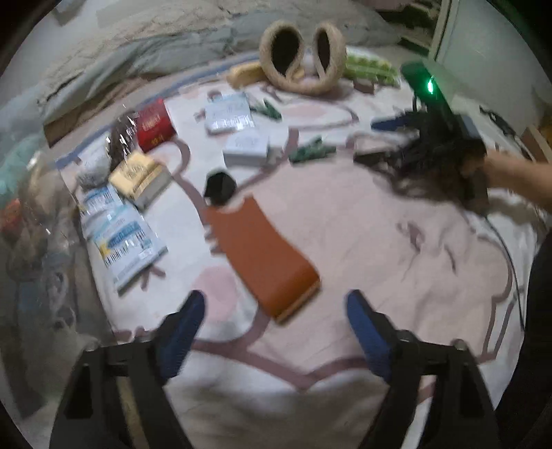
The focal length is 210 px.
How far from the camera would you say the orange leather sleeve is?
around 16.2 cm
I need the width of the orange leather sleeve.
around 4.6 cm
